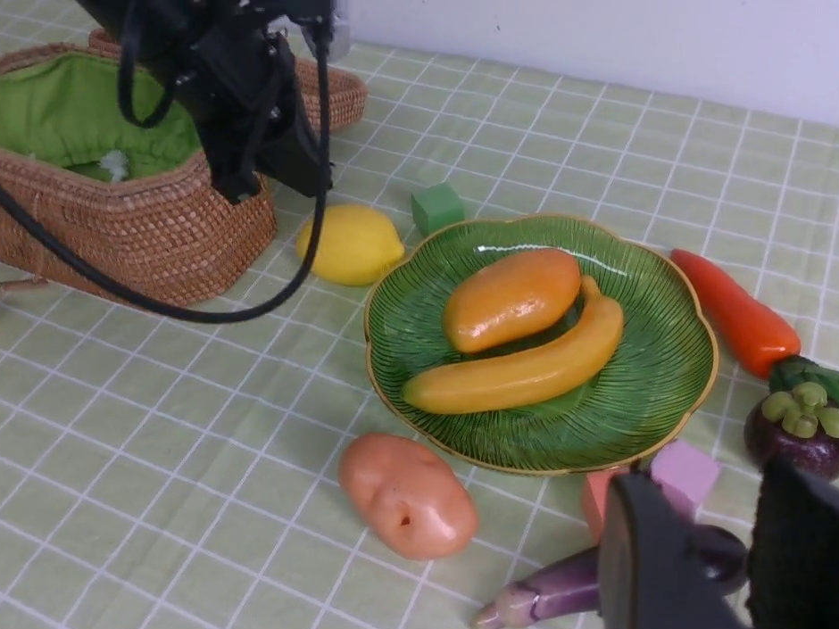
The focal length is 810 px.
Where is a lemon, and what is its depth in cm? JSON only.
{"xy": [361, 248], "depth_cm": 64.6}
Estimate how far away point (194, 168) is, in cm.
59.0
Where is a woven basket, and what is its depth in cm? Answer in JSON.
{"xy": [176, 242], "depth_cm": 61.4}
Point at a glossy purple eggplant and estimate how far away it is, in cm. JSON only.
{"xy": [556, 591], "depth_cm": 46.8}
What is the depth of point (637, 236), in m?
0.705
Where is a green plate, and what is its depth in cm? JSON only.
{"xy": [600, 426], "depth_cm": 57.4}
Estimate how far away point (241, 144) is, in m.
0.448
